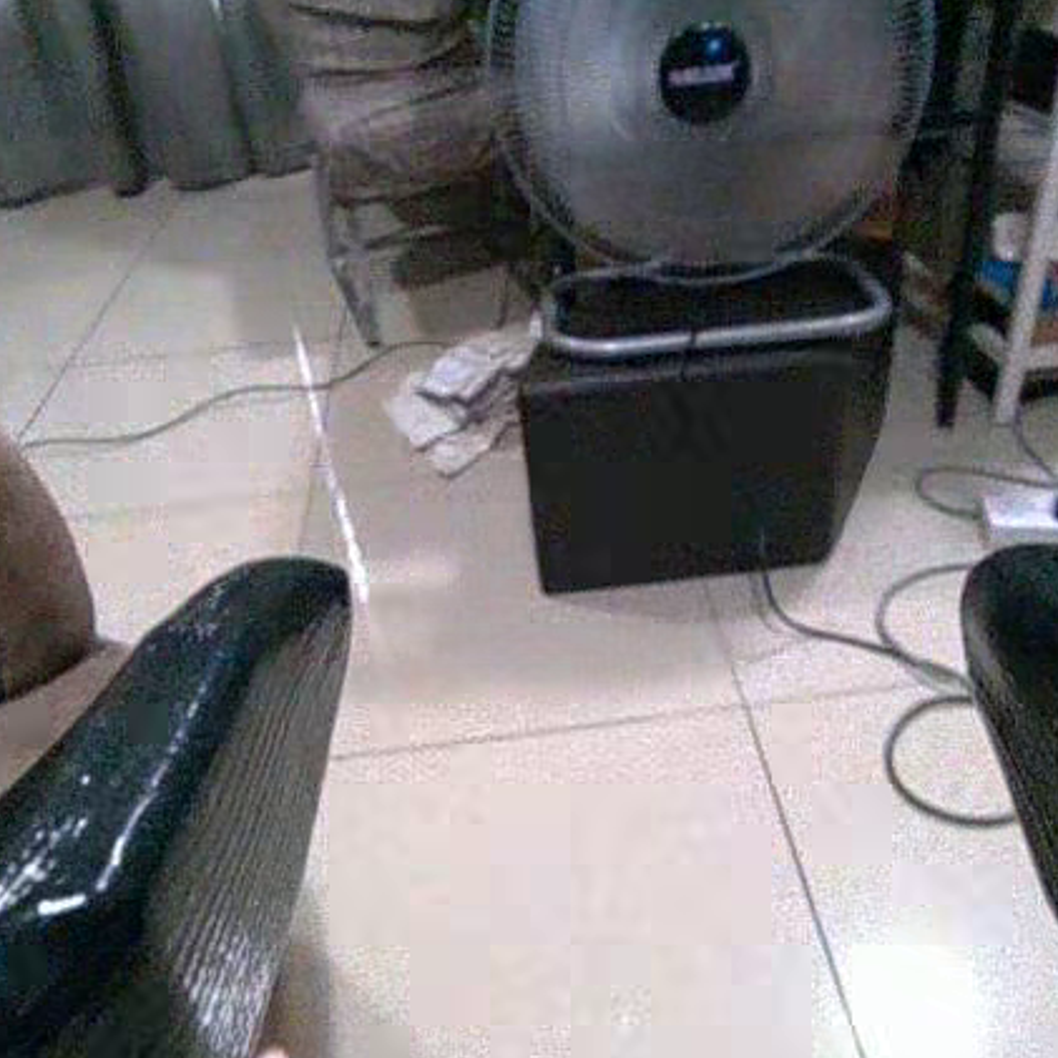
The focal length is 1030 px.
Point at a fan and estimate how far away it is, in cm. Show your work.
Pixel: (707, 69)
Opposite edges: (501, 130), (931, 54)
Size in pixels = sqrt((931 - 501)^2 + (130 - 54)^2) = 437 px
True size: about 42.8 cm
Depth = focal length * true size / size in pixels = 1030 * 42.8 / 437 = 100.9 cm
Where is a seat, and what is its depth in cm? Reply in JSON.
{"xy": [136, 772], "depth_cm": 6.5}
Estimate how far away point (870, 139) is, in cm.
102.1
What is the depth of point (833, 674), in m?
1.122
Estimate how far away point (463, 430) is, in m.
1.534
